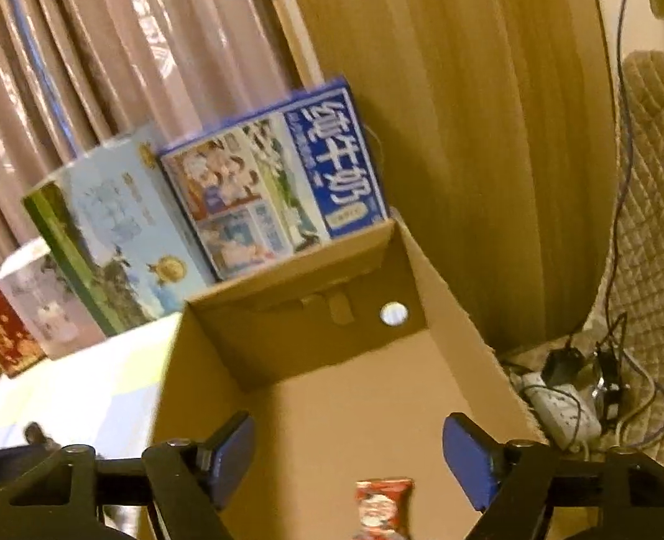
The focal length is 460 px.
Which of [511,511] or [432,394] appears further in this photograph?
[432,394]

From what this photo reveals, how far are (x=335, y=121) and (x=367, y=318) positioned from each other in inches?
10.97

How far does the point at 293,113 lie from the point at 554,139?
459 millimetres

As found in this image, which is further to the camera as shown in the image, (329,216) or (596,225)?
(596,225)

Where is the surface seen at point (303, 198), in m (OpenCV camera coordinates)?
(-0.040, -0.099, 0.638)

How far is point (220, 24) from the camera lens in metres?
1.307

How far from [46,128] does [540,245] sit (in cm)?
154.0

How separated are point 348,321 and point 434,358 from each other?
8.9 centimetres

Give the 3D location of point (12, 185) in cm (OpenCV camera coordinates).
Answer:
(-116.8, -33.3, 139.4)

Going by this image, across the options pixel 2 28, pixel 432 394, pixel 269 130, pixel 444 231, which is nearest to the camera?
pixel 432 394

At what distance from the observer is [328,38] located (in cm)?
62.1

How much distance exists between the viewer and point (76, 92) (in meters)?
1.292

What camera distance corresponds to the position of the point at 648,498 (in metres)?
0.065

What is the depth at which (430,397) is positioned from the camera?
1.273 ft

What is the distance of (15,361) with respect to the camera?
68.2cm

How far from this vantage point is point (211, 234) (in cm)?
66.4

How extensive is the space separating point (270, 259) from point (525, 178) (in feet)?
1.499

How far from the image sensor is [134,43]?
1.266 metres

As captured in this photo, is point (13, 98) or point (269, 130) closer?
point (269, 130)

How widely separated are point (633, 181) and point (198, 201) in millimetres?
670

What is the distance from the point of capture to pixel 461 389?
382 millimetres

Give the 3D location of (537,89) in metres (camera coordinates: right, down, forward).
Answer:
(0.336, -0.306, 0.681)

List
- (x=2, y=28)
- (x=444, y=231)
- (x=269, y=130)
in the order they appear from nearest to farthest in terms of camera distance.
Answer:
(x=269, y=130)
(x=444, y=231)
(x=2, y=28)
